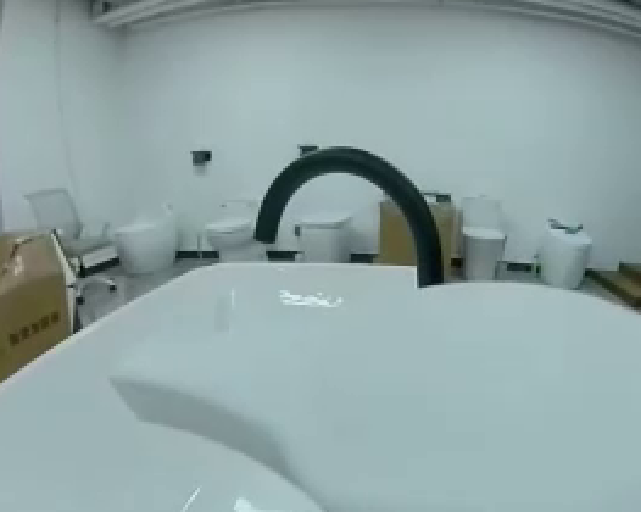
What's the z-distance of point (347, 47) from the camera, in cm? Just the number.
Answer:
351
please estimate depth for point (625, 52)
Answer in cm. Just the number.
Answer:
264
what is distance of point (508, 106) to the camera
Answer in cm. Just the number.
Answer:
312
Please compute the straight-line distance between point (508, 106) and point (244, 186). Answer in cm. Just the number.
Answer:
268
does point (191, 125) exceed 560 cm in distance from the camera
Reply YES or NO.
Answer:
NO.
